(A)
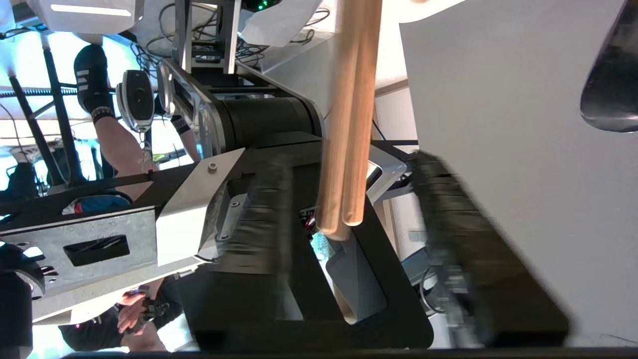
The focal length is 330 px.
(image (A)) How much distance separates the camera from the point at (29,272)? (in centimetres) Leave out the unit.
29.5
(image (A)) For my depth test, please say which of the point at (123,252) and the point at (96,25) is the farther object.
point at (96,25)
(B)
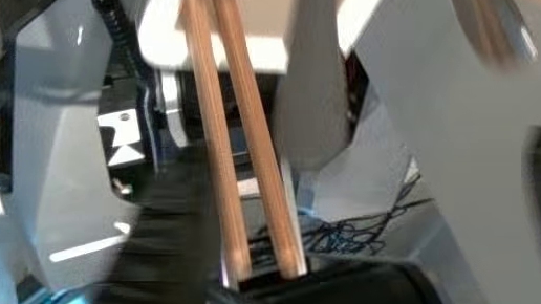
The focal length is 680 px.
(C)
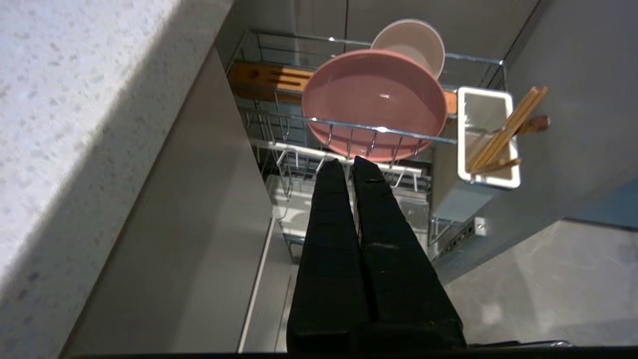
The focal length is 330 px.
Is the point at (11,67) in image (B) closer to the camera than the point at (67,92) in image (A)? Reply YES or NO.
YES
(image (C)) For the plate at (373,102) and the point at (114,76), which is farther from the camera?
plate at (373,102)
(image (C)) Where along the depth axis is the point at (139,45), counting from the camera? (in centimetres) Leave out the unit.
14.9
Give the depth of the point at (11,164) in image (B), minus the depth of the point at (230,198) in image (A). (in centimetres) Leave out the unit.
40.6
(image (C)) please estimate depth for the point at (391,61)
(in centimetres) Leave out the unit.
42.6
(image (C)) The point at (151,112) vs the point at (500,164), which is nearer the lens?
point at (151,112)
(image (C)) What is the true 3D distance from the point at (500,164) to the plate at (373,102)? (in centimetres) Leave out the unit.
19.7
